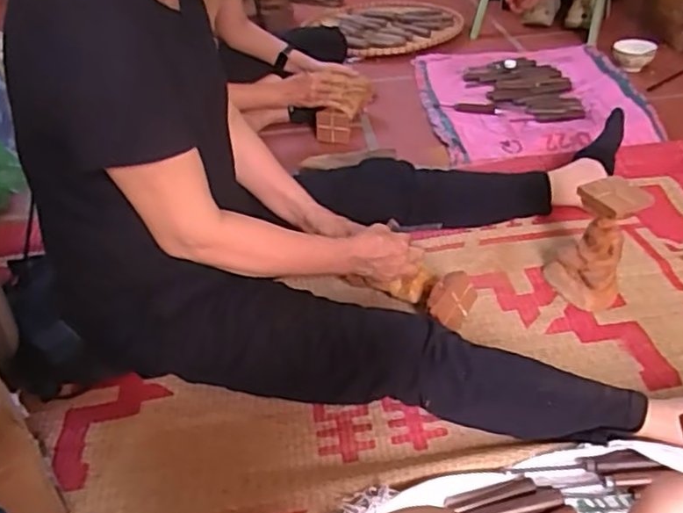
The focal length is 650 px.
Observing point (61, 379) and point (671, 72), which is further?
point (671, 72)

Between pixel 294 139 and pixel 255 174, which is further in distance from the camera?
pixel 294 139

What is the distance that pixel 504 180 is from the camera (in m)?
1.19

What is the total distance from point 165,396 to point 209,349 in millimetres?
129

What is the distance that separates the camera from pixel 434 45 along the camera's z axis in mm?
1924

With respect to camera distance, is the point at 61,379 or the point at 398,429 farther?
the point at 61,379

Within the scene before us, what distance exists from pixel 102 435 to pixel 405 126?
39.16 inches

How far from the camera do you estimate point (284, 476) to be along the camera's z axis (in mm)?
773

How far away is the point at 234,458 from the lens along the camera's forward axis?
808 mm

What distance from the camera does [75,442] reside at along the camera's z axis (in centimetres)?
85.6

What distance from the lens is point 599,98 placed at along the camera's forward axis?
1546mm

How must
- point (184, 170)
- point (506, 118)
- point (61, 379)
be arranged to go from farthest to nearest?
point (506, 118)
point (61, 379)
point (184, 170)

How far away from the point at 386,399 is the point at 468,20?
5.023ft

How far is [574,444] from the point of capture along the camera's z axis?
2.475 feet

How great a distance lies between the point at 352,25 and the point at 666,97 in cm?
95.1

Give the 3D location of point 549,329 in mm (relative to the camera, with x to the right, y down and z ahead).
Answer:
(313, 110, 961)

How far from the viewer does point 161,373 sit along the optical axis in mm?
902

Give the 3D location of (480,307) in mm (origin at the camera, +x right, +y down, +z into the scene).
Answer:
(218, 79, 1008)

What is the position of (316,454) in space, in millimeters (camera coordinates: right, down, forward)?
(-31, 247, 805)

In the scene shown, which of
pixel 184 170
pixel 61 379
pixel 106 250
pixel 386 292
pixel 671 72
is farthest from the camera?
pixel 671 72

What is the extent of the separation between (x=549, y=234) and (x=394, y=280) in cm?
33.7

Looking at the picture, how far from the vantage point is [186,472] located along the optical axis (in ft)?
2.63

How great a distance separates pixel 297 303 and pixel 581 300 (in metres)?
0.45
